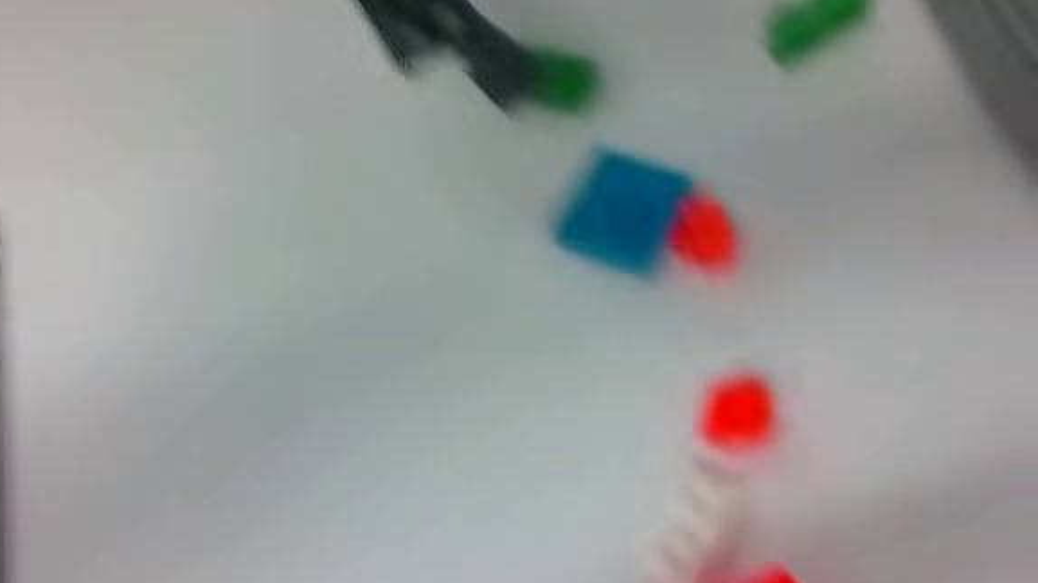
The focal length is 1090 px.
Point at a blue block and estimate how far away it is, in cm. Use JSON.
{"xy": [616, 224], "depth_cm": 31.4}
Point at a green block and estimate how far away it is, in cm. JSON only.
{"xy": [805, 24], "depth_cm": 32.8}
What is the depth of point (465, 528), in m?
0.292
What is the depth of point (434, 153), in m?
0.352
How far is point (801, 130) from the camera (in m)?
0.329
